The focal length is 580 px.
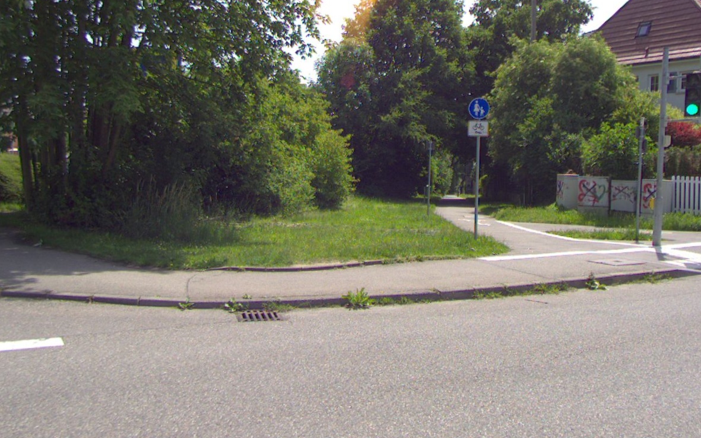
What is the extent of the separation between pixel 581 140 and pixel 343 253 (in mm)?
18402

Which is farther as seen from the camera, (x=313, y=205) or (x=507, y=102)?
(x=507, y=102)

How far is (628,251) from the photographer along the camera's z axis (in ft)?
38.8

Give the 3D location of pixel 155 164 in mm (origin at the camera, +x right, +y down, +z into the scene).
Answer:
(-4155, -1111, 12187)

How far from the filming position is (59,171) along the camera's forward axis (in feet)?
40.0

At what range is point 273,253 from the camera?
9.14 meters

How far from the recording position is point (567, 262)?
31.9 ft

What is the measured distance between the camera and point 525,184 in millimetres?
30864

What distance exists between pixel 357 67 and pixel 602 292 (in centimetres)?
2915

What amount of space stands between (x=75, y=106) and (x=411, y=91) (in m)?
27.1

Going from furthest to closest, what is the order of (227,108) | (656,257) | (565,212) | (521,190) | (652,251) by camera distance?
(521,190), (565,212), (227,108), (652,251), (656,257)

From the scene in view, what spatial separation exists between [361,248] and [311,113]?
56.7 feet

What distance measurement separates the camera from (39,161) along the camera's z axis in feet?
41.1

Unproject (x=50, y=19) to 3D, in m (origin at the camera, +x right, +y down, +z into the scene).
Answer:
(-5.14, -3.28, 9.52)

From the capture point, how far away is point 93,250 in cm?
938

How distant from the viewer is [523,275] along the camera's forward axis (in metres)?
8.50

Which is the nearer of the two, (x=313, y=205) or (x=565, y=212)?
(x=313, y=205)

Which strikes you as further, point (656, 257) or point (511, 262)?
point (656, 257)

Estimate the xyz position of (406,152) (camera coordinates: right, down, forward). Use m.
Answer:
(3.79, -4.42, 40.12)

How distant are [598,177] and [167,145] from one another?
14868mm

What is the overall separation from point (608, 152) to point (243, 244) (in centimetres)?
1418

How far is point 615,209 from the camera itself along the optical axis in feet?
65.6

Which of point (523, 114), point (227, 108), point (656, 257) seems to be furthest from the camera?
point (523, 114)
